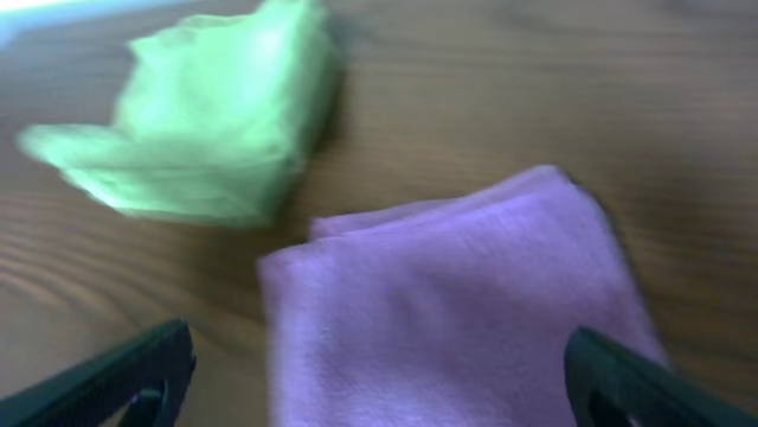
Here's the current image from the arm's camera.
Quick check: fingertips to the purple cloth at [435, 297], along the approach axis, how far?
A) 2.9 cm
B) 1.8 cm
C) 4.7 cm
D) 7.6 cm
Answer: D)
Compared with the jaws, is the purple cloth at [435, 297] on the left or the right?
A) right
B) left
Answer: A)
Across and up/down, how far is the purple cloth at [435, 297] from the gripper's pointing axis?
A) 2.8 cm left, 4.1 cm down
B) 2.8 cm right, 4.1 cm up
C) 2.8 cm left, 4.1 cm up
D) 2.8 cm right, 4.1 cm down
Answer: D)
